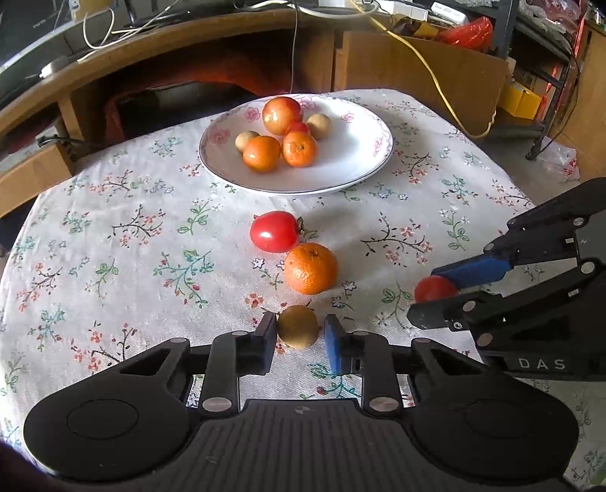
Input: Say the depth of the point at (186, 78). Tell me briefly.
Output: The camera depth at the point at (186, 78) is 0.332 metres.
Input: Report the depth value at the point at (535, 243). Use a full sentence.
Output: The camera is separated from the point at (535, 243) by 0.114 metres.
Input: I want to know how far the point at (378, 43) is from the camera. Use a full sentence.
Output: The camera's distance to the point at (378, 43) comes out to 0.320 metres.
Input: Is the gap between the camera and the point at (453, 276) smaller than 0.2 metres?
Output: Yes
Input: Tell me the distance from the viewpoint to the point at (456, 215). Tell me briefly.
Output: The depth of the point at (456, 215) is 0.221 metres.
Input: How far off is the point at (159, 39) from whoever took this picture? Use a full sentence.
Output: The point at (159, 39) appears at a camera distance of 0.229 metres.
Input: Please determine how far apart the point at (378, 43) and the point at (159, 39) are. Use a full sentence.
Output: The point at (378, 43) and the point at (159, 39) are 0.301 metres apart.
